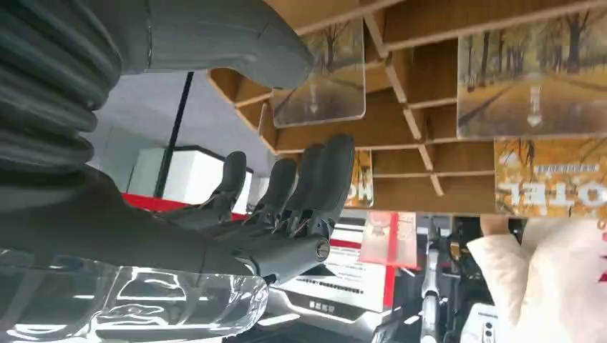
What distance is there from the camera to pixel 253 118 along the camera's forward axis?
211 millimetres

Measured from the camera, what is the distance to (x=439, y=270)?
6.806 feet

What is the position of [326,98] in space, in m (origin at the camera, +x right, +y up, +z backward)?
(0.011, 0.037, -0.152)

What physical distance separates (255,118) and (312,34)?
0.077 m

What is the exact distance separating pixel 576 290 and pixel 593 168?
2.623ft

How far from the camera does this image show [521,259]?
30.81 inches

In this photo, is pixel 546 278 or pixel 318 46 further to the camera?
pixel 546 278

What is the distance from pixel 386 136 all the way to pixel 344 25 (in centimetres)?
6.6

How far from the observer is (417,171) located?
0.188 meters

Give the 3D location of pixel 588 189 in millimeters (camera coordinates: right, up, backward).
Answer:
(129, -7, -139)

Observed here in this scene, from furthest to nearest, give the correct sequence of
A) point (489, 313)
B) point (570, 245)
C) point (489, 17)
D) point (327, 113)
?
point (489, 313) → point (570, 245) → point (327, 113) → point (489, 17)

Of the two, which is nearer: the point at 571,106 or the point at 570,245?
the point at 571,106

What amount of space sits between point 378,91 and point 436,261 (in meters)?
2.169

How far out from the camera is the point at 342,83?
0.146 m

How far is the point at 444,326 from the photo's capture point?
6.451 ft

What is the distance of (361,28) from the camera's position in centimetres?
13.8

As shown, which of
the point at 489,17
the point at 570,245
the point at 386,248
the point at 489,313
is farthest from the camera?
the point at 489,313

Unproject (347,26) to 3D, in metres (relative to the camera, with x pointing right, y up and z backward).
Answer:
(0.020, 0.068, -0.141)

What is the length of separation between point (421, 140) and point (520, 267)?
0.815 m

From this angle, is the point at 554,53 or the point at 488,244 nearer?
the point at 554,53

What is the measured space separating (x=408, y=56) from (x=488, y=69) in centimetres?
3.8

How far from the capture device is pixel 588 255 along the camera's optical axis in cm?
70.7

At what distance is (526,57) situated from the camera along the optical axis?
12.0 centimetres
